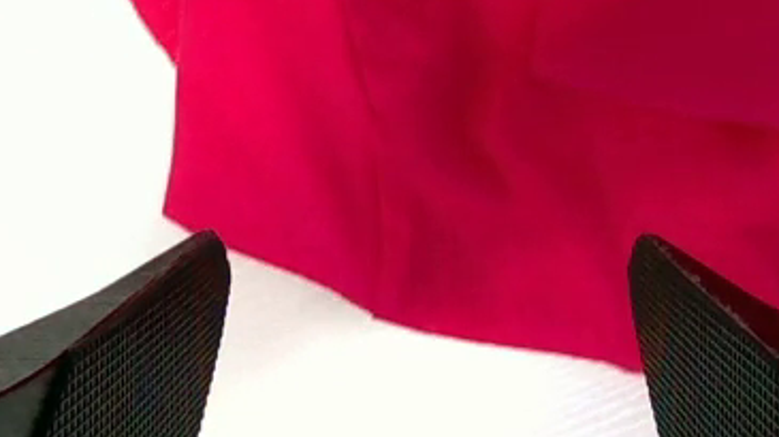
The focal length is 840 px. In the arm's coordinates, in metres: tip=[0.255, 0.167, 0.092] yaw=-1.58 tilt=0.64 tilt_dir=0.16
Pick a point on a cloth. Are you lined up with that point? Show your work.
Cloth: pixel (607, 7)
Where the gripper would land, going straight down: (461, 157)
Error right in the picture ≈ 0.035 m
Error up in the picture ≈ 0.040 m
Picture right, in the arm's axes = (cos(yaw), sin(yaw)) = (cos(-1.58), sin(-1.58)) = (-0.009, -1.000)
Picture up, in the arm's axes = (-sin(yaw), cos(yaw)) = (1.000, -0.009)
Move = error right × picture right + error up × picture up = 0.035 × (-0.009, -1.000) + 0.040 × (1.000, -0.009) = (0.040, -0.035) m
Target = tip + move = (0.255, 0.167) + (0.040, -0.035) = (0.295, 0.132) m
Length of the move = √(0.040² + (-0.035)²) = 0.053 m
Lined up (within 0.02 m)? 0.053 ≥ 0.02, so no
